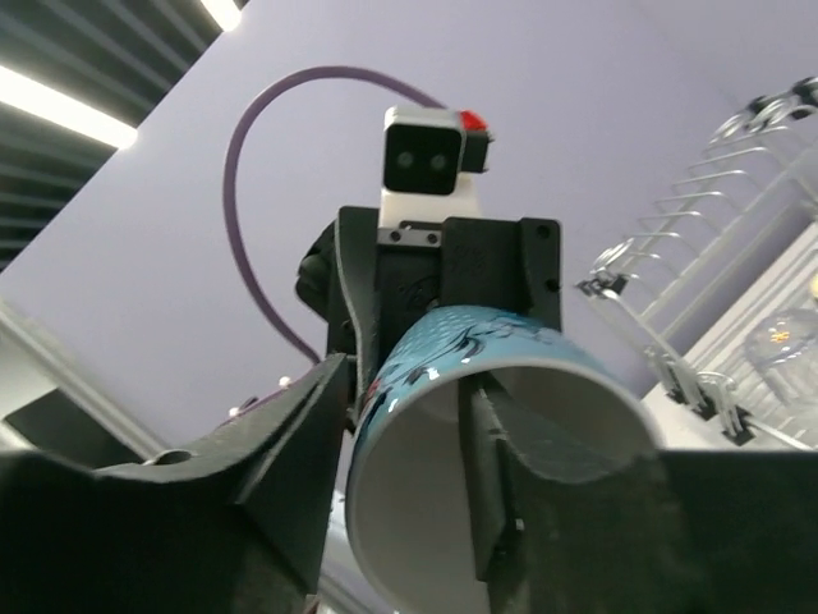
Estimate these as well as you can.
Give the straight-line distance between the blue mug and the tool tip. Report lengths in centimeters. The fingertips are 4.2 cm from the blue mug.
